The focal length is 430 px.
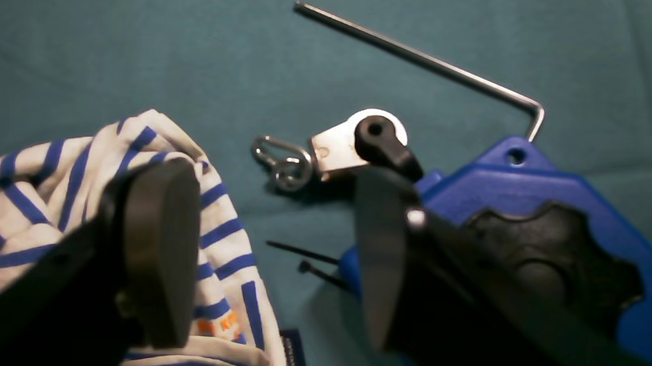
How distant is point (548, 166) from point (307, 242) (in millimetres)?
109

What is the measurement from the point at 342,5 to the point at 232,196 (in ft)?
0.39

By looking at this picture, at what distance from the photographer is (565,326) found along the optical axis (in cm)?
6.5

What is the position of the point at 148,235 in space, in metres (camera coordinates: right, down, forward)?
(-0.033, 0.010, 0.076)

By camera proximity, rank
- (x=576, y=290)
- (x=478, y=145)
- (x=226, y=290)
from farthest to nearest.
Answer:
(x=478, y=145) > (x=226, y=290) > (x=576, y=290)

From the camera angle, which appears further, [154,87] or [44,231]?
[154,87]

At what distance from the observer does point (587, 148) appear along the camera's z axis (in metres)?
0.23

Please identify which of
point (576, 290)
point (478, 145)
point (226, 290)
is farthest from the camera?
point (478, 145)

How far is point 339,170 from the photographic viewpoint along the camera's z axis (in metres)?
0.20

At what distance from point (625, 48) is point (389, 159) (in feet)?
0.46

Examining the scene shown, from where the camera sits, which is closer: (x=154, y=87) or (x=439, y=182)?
(x=439, y=182)

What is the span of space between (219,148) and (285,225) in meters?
0.05

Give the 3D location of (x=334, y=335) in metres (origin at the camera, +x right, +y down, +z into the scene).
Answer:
(0.004, 0.073, 0.201)

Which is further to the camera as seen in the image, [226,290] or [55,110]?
[55,110]

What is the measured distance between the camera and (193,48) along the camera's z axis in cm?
23.7

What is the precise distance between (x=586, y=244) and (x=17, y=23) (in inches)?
12.03

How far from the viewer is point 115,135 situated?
195 millimetres

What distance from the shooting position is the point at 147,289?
7.8 cm

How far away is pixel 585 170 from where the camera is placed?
222mm

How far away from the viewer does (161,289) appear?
79 mm

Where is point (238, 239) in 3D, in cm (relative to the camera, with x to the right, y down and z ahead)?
(-4.0, 2.6, 19.2)

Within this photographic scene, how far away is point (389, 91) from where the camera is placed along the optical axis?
0.758ft

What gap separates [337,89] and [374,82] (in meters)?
0.02
